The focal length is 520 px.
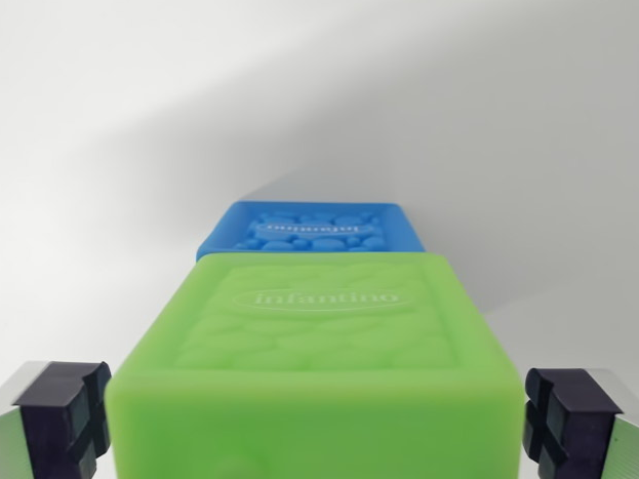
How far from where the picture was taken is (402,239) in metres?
0.130

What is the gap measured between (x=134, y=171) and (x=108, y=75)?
29 millimetres

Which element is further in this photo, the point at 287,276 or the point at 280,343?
the point at 287,276

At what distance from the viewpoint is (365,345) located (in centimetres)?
7.3

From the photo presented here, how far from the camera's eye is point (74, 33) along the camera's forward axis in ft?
0.499

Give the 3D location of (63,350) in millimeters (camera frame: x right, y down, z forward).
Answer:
(-88, 38, 181)

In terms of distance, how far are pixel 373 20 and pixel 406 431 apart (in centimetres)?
12.0

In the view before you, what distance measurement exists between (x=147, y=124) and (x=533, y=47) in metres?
0.116

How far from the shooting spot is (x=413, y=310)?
8.4 centimetres

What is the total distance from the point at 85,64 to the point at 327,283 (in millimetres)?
110

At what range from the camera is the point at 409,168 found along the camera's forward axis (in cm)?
16.1

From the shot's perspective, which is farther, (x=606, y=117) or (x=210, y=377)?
(x=606, y=117)

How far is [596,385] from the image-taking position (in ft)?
0.319

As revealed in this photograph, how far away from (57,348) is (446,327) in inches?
5.97

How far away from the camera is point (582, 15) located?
0.147 m

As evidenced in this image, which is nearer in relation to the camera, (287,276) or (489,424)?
(489,424)

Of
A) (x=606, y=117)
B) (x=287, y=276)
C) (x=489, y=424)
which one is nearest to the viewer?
(x=489, y=424)

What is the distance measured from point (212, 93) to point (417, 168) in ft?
0.216

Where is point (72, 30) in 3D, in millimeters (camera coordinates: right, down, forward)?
(-71, -60, 152)

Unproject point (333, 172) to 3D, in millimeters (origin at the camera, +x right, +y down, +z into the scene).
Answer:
(4, -21, 162)

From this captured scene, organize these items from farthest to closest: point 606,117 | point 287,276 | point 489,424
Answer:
1. point 606,117
2. point 287,276
3. point 489,424

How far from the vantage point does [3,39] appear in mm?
153

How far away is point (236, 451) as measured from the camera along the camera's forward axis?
0.068 metres
